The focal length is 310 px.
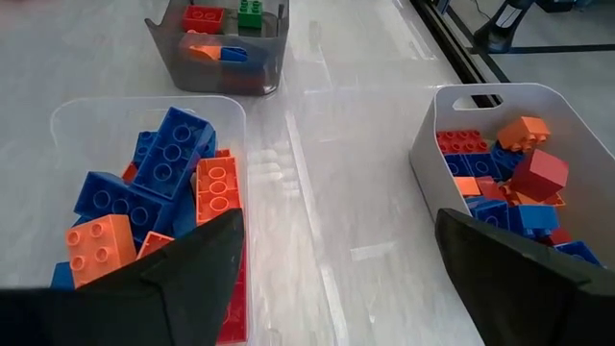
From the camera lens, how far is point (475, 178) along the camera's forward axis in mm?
299

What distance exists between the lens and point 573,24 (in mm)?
2339

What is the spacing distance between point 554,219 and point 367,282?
16.2 cm

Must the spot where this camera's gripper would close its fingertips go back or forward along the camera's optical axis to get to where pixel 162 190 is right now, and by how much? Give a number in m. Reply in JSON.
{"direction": "forward", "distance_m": 0.117}

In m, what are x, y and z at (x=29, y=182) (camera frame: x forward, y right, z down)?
(0.283, -0.256, 0.007)

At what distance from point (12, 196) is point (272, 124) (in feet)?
0.811

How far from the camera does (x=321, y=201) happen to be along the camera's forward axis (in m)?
0.305

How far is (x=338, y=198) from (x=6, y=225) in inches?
11.36

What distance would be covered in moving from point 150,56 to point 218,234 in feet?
1.296

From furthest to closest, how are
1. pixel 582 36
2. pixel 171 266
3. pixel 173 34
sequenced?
pixel 582 36, pixel 173 34, pixel 171 266

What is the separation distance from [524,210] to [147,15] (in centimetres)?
52.0

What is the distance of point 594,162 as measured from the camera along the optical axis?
27.4 cm

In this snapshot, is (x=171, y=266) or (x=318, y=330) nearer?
(x=171, y=266)

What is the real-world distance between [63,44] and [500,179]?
1.765ft

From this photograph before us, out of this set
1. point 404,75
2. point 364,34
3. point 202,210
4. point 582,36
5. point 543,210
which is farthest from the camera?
point 582,36

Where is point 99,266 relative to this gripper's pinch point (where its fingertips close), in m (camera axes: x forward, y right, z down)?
(0.083, -0.140, 0.039)

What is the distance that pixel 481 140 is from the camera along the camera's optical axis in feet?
1.103

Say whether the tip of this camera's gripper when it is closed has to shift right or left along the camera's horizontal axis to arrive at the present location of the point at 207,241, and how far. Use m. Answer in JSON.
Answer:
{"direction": "left", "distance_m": 0.036}

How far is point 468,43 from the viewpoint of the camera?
79.91 inches

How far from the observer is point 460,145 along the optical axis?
330 mm

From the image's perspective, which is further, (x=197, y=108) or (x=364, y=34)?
(x=364, y=34)

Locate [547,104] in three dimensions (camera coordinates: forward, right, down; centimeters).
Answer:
(30.9, 23.9, -7.0)

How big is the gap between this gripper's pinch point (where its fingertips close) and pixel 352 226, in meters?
0.189

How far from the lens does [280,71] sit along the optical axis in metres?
0.371

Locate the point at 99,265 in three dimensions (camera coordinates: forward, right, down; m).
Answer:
(0.192, -0.130, 0.057)

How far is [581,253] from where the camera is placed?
0.818 feet

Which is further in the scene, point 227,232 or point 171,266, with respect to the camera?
point 227,232
